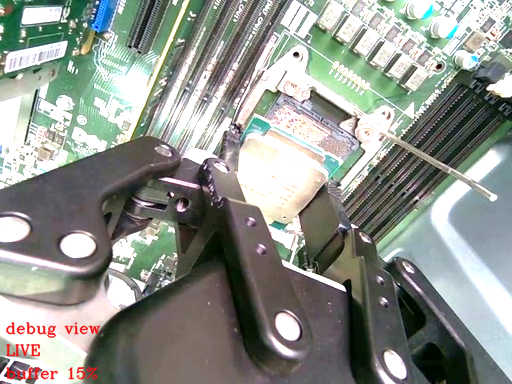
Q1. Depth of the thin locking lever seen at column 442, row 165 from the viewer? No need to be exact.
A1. 12 cm.

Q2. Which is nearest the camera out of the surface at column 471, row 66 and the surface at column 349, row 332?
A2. The surface at column 349, row 332 is nearer the lens.

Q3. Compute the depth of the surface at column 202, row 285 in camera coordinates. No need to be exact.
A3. Maybe 7 cm.

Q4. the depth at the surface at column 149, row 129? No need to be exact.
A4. Around 17 cm.

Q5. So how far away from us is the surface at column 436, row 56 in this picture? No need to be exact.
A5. Roughly 15 cm.

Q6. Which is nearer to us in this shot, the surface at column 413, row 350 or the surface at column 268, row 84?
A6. The surface at column 413, row 350 is closer to the camera.

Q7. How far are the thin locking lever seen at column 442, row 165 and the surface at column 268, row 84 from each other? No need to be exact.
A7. Just about 9 cm.

